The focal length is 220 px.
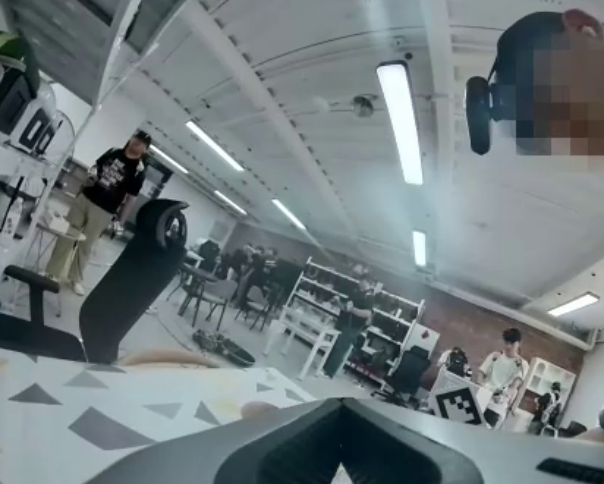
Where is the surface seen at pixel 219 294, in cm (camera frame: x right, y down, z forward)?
(-116.1, 68.8, 295.3)

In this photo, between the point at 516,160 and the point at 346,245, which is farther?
the point at 346,245

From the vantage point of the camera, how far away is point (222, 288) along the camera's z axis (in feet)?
9.666

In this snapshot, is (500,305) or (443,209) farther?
(500,305)

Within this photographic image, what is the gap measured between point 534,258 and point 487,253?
2.426ft

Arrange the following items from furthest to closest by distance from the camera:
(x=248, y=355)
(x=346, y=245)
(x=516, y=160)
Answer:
1. (x=346, y=245)
2. (x=248, y=355)
3. (x=516, y=160)

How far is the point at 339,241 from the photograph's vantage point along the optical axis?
511.3 cm

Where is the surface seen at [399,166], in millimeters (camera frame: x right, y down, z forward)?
(1158, -965, 2536)

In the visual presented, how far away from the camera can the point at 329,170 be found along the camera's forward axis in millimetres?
3496

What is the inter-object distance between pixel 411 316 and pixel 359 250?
1.848 metres

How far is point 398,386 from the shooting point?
3012 millimetres

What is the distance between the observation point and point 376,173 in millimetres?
2932

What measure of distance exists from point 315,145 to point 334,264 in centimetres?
266.7

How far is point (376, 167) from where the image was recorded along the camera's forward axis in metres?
2.821

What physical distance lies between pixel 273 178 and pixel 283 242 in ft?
4.995

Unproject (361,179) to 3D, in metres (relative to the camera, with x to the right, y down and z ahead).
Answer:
(0.866, -0.957, 3.246)

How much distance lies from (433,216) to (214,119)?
12.515 feet

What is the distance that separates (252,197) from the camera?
5.478 metres

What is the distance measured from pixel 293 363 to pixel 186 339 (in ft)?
5.535

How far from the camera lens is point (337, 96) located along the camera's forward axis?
83.11 inches

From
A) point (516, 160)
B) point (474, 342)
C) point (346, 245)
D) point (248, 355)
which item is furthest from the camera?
point (346, 245)

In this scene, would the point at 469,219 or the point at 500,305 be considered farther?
the point at 500,305

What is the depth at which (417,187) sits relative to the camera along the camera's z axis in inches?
105.06
